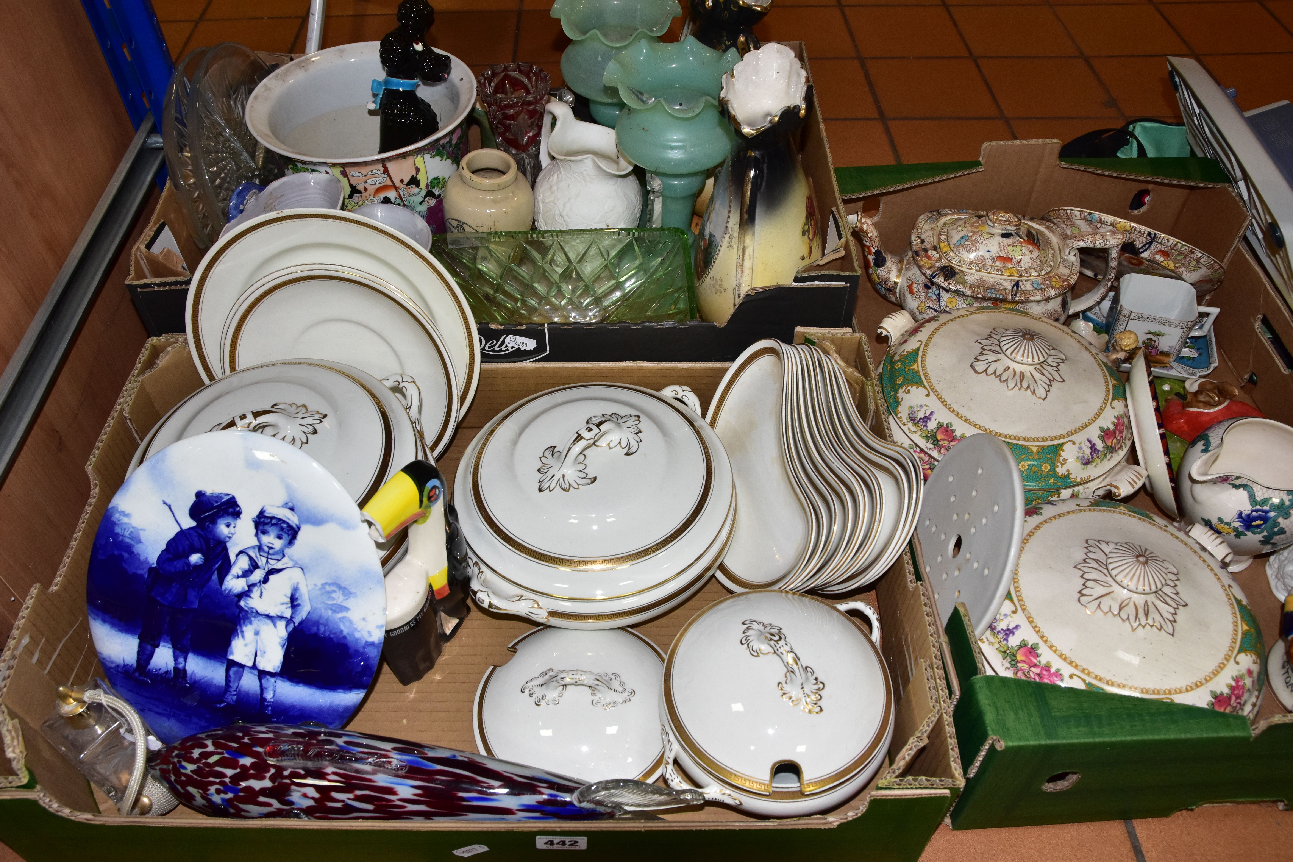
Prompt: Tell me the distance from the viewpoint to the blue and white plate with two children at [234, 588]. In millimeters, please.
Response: 653

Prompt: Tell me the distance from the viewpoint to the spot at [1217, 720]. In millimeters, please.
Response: 686

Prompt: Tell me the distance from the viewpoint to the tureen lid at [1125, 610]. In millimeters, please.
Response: 715

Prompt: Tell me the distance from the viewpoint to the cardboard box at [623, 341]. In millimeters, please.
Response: 881

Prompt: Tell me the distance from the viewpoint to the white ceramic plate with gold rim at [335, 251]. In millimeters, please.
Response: 818

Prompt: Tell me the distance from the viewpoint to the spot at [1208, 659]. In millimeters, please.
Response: 709

